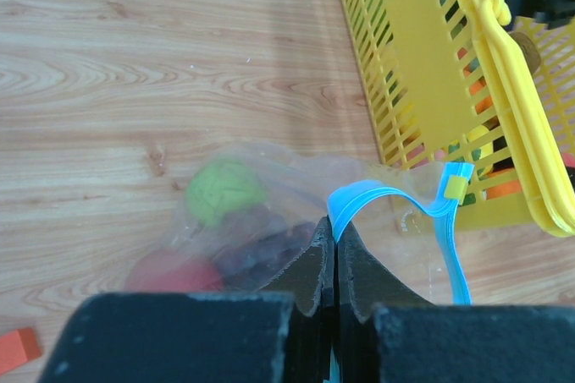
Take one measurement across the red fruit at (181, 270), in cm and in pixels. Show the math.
Real size ≈ 7.5 cm
Opposite edges: (131, 270), (217, 270)
Apparent size = 217 − 131 = 86 px
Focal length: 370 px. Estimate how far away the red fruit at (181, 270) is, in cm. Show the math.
Distance from the camera = focal length × real size / apparent size = 370 × 7.5 / 86 = 32.3 cm
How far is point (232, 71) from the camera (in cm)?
41.8
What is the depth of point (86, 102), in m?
0.355
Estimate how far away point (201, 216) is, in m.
0.348
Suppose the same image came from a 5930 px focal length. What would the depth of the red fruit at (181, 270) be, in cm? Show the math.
Distance from the camera = focal length × real size / apparent size = 5930 × 7.5 / 86 = 517.2 cm
